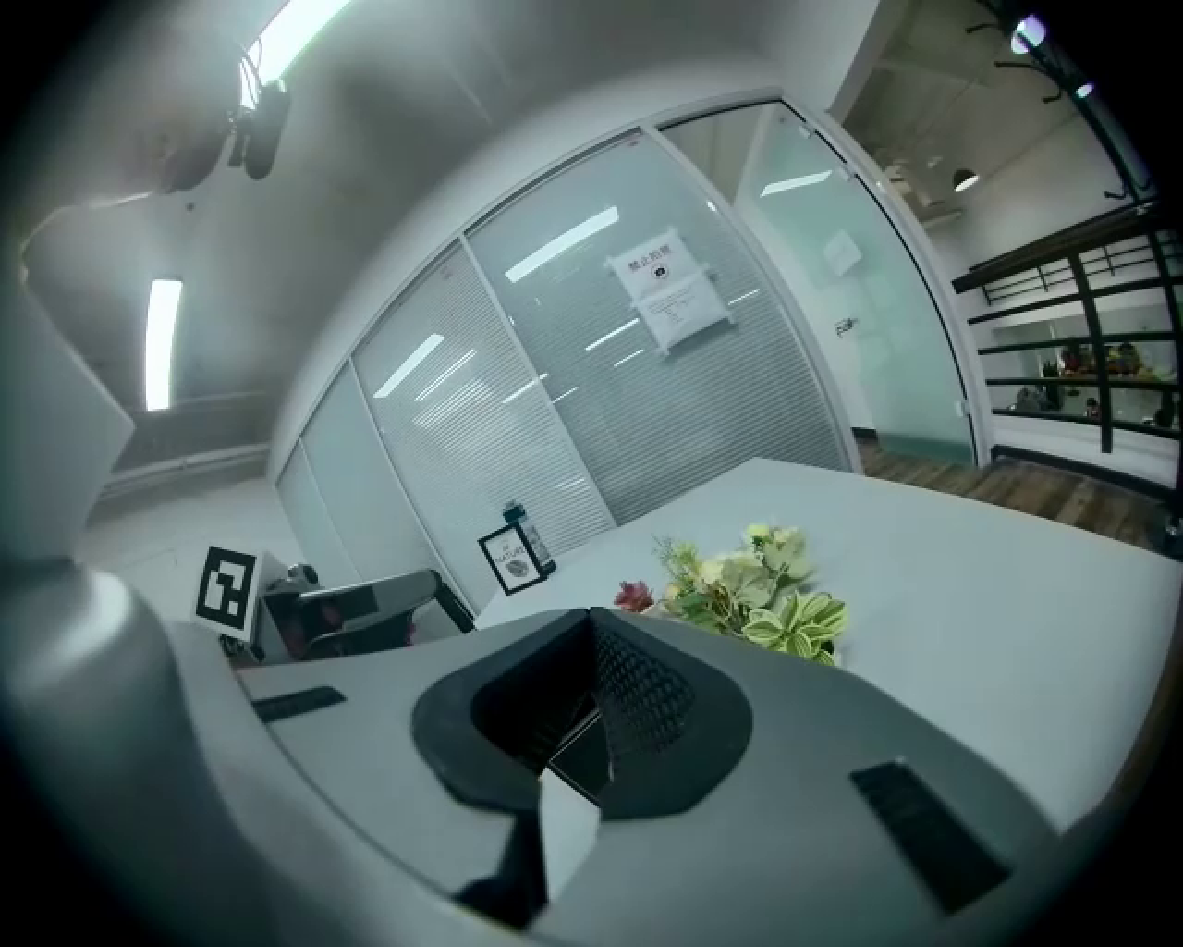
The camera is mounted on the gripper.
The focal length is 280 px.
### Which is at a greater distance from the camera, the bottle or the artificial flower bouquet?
bottle

